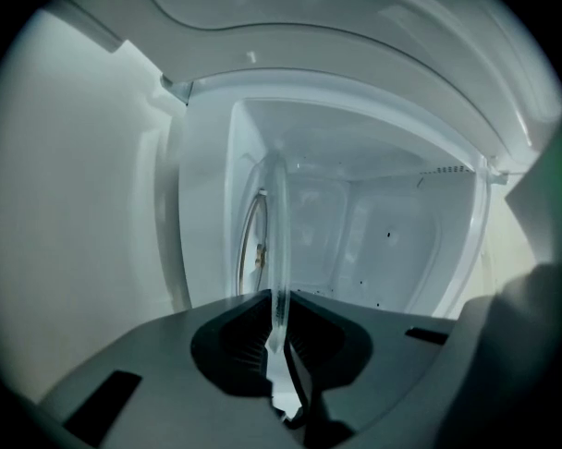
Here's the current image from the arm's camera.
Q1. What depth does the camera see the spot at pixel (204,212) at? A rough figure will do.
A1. It's roughly 64mm from the lens.

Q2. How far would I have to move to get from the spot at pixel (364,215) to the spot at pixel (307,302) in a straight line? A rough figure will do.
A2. It comes to 225mm.

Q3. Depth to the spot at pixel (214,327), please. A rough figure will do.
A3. Its depth is about 52mm.

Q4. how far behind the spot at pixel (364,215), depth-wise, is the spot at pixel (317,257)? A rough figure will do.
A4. It's 79mm deeper.

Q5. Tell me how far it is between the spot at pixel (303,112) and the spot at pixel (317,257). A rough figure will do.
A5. Close to 302mm.

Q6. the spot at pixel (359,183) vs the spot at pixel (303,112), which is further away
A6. The spot at pixel (359,183) is further.

